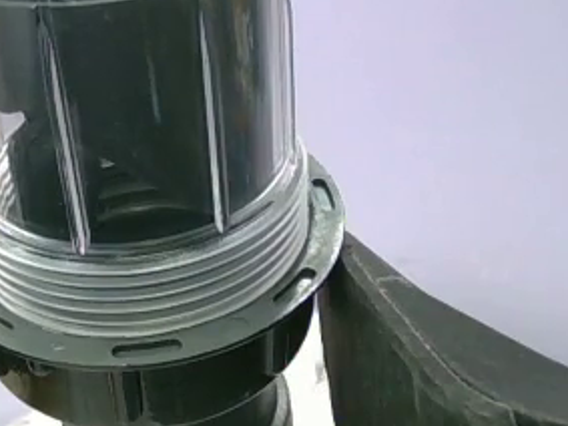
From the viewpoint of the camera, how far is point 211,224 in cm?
10.1

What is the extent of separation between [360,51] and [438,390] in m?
0.855

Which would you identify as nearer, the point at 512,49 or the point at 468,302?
the point at 512,49

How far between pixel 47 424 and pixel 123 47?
84.7 centimetres

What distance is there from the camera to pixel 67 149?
3.64 inches

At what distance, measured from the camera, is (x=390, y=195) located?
0.969 meters

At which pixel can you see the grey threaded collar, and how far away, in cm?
(133, 354), 10.0 cm

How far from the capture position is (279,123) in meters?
0.106

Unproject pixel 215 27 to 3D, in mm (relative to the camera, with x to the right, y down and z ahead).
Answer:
(-8, -22, 91)

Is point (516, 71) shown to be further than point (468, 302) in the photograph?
No

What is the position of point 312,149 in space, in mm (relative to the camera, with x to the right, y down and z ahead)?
(33, -81, 1008)

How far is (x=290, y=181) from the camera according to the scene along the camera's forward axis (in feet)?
0.366

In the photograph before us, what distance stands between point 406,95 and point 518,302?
0.860 feet

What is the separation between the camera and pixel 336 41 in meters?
0.925

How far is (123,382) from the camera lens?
0.334 ft

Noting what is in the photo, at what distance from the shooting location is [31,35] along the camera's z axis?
0.086 metres

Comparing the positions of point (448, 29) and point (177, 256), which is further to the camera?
point (448, 29)
